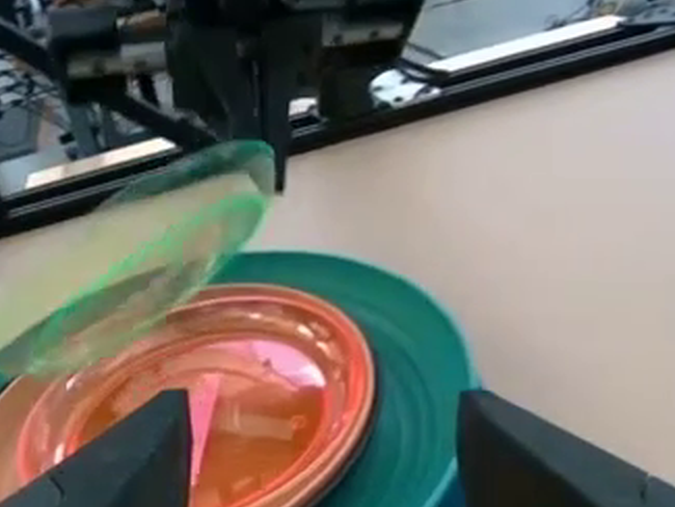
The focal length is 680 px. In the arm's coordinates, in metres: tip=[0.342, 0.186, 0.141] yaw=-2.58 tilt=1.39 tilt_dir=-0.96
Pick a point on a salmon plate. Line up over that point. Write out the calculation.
Salmon plate: pixel (227, 410)
Spot straight below the gripper: below the image
Error right in the image ≈ -0.062 m
Error up in the image ≈ 0.156 m
Image right, in the arm's axes = (cos(yaw), sin(yaw)) = (cos(-2.58), sin(-2.58)) = (-0.846, -0.533)
Image up, in the arm's axes = (-sin(yaw), cos(yaw)) = (0.533, -0.846)
Move = error right · image right + error up · image up = -0.062 · (-0.846, -0.533) + 0.156 · (0.533, -0.846) = (0.136, -0.099) m
Target = tip + move = (0.342, 0.186) + (0.136, -0.099) = (0.478, 0.087) m
Length of the move = √(0.136² + (-0.099)²) = 0.168 m
Lined up before moving (within 0.02 m)? 0.168 ≥ 0.02, so no
